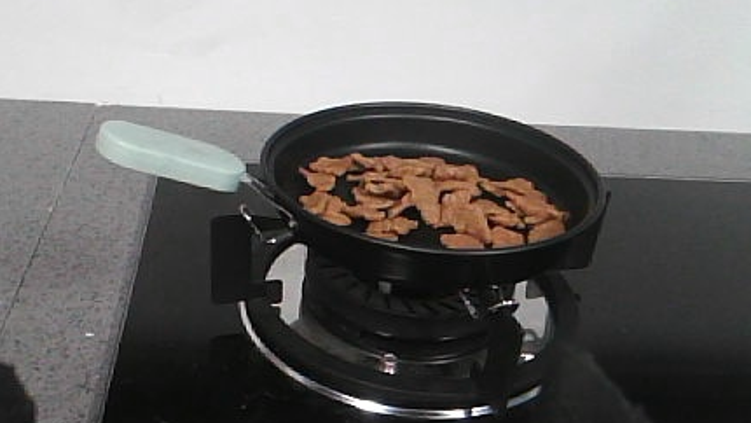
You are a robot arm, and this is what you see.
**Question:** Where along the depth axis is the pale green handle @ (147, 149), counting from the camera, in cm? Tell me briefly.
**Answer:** The range from the camera to the pale green handle @ (147, 149) is 35.3 cm.

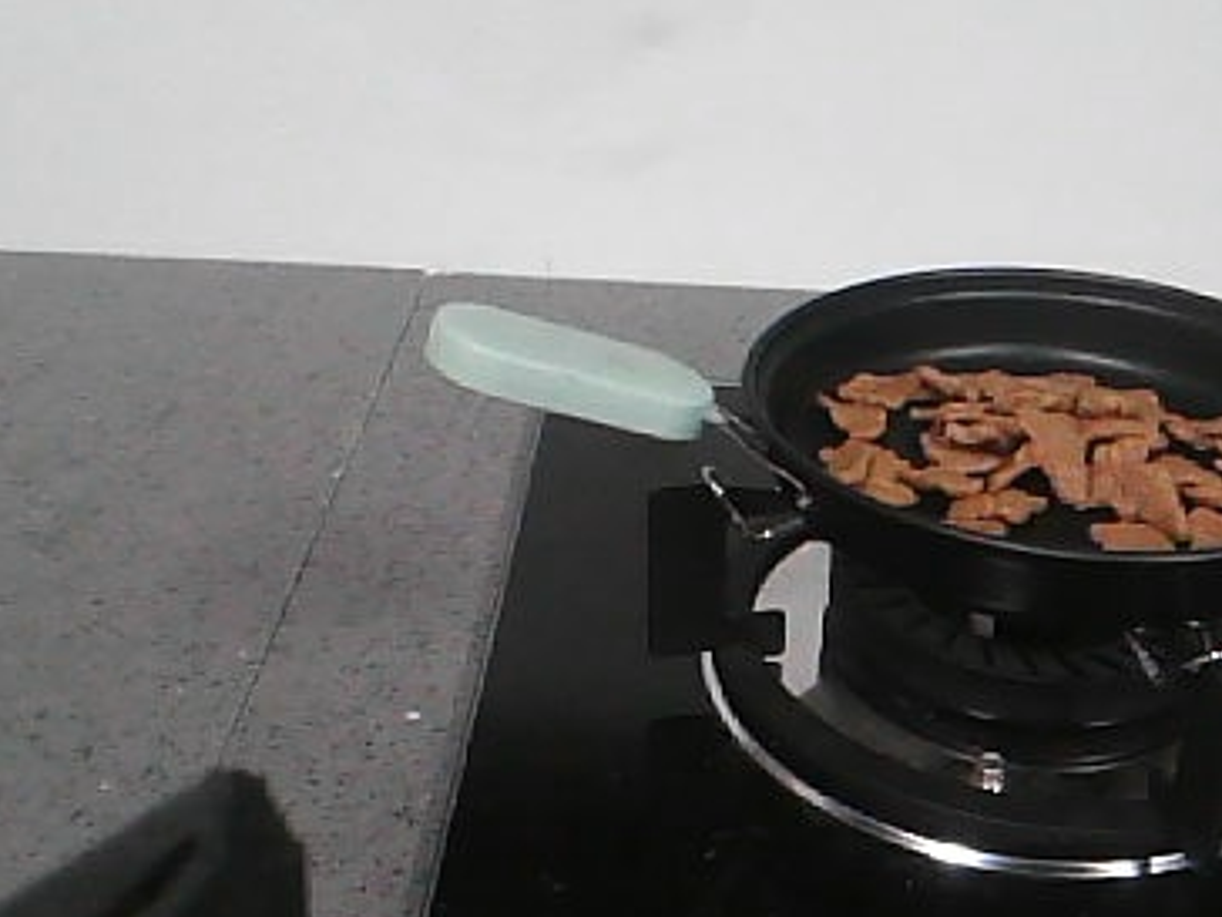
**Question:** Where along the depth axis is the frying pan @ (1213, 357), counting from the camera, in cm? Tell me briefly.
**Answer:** The range from the camera to the frying pan @ (1213, 357) is 46.8 cm.

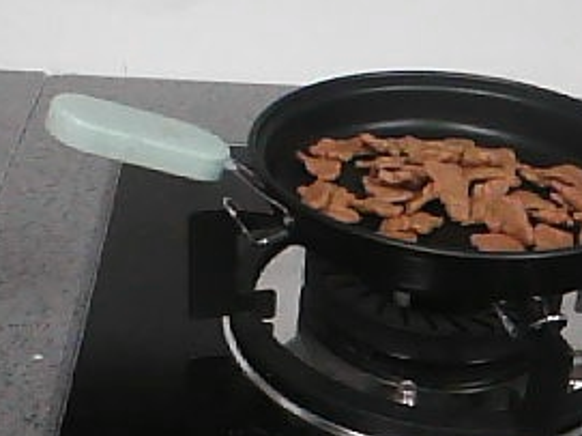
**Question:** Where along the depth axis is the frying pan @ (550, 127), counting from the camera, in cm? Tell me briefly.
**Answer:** The range from the camera to the frying pan @ (550, 127) is 46.8 cm.

